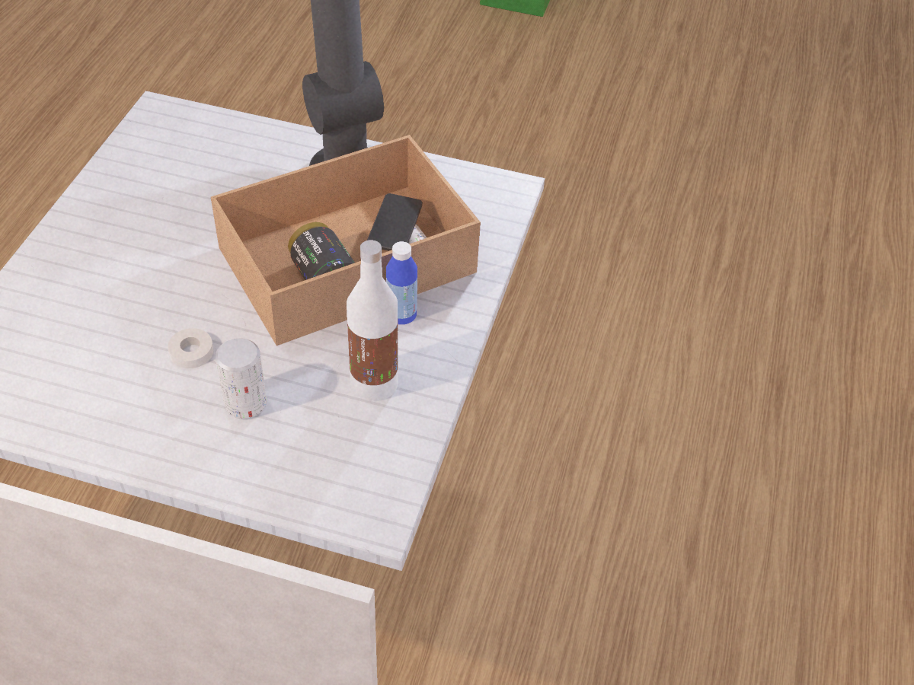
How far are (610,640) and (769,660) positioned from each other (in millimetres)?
336

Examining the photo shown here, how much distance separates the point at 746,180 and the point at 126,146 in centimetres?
195.6

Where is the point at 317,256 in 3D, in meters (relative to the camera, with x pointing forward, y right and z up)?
(1.872, -0.231, 0.143)

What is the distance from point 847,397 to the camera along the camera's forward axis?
2.86m

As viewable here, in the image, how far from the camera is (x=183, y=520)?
2.54 m

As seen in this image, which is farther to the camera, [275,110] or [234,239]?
[275,110]

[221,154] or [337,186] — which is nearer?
[337,186]

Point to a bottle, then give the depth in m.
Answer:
[372, 329], 1.657 m

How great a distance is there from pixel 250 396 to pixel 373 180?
543 millimetres

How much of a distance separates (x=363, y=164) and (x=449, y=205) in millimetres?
183

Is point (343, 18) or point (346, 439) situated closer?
point (346, 439)

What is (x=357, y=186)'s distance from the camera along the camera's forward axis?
2.06 meters

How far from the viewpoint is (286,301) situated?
178.9 cm

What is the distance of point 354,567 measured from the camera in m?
2.48

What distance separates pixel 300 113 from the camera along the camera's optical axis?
139.22 inches

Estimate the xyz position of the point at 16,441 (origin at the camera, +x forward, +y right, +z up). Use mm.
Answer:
(1706, -668, -150)

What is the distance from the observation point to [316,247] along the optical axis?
1.88 meters

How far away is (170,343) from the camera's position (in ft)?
5.98
